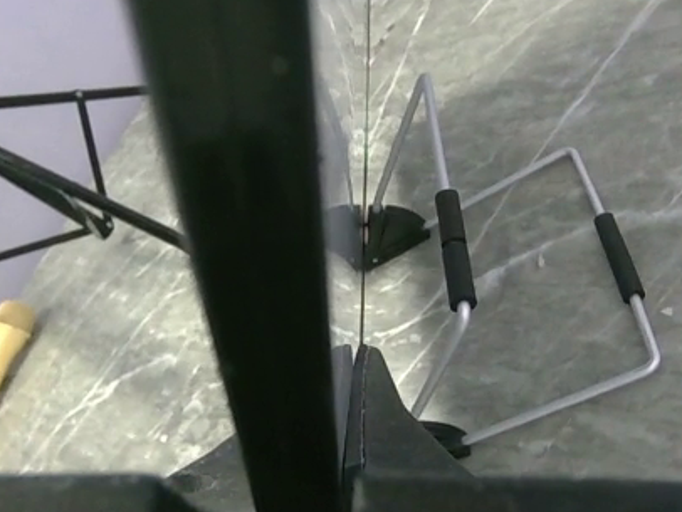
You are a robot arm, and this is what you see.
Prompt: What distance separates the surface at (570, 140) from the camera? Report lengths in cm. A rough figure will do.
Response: 38 centimeters

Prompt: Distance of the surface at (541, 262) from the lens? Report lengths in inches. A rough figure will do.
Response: 14 inches

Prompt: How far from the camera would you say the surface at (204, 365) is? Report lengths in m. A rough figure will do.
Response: 0.52 meters

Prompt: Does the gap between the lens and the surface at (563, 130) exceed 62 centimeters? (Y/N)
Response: N

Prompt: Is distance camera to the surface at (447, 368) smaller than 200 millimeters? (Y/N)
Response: N

